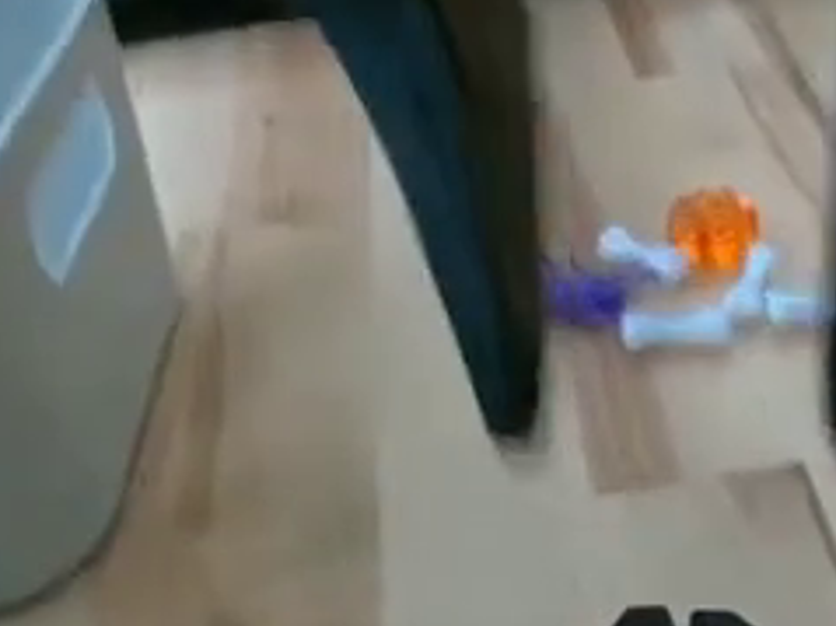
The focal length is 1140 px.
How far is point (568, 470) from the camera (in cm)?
23.7
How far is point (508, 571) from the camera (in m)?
0.218
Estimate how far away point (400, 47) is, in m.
0.141
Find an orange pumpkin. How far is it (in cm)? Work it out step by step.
Position in the image: (715, 211)
Opposite edges: (669, 232), (757, 232)
Apparent size = 757 − 669 = 88 px
Physical size ≈ 2.2 cm
Depth = focal length × physical size / apparent size = 1140 × 2.2 / 88 = 28.5 cm
